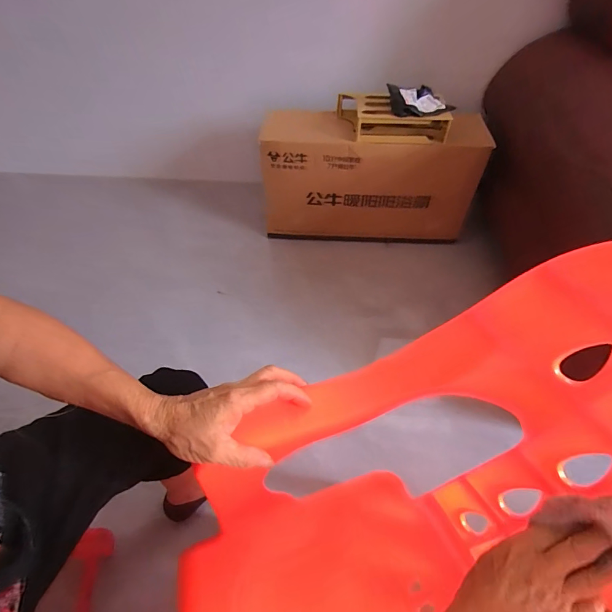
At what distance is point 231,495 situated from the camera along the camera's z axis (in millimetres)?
406

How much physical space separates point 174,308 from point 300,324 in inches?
14.70

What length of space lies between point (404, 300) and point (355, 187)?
37.0 cm

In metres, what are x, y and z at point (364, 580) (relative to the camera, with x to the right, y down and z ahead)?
(0.073, 0.343, 0.464)

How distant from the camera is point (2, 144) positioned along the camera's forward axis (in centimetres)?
149.2

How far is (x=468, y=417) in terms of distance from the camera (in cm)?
83.2

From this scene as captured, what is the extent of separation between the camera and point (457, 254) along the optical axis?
120.8 centimetres

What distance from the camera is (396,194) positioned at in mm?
1111

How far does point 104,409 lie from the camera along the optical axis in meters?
0.336

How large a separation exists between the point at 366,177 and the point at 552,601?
3.222 feet

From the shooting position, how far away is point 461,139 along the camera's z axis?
1.024 meters

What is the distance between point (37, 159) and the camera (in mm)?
1532

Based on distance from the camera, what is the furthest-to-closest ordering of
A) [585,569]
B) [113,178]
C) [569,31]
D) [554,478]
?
[113,178] > [569,31] > [554,478] > [585,569]

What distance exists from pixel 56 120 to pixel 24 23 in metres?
0.335

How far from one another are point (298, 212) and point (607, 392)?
98.2 centimetres

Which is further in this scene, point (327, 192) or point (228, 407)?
point (327, 192)

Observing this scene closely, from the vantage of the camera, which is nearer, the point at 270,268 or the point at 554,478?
the point at 554,478

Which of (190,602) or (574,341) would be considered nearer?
(574,341)

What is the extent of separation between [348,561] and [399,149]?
3.131 ft

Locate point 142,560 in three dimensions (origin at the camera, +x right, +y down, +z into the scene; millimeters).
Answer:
(-310, 482, 702)

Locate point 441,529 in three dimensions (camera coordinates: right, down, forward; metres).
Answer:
(0.177, 0.293, 0.484)

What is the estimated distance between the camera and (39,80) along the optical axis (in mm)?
1306

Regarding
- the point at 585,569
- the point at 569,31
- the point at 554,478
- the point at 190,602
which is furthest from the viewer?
the point at 569,31
